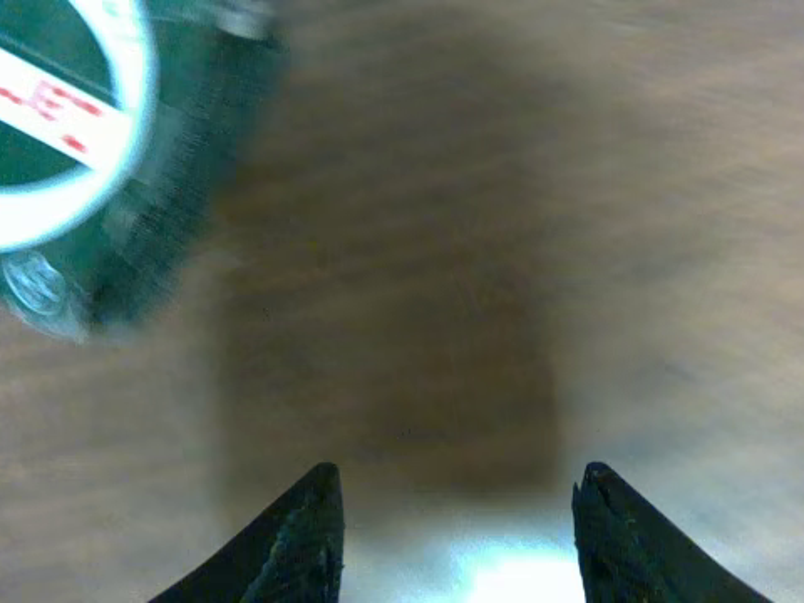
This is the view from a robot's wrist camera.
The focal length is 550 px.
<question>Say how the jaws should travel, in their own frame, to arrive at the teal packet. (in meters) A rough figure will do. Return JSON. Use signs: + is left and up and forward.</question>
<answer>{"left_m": 0.07, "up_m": 0.06, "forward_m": 0.04}</answer>
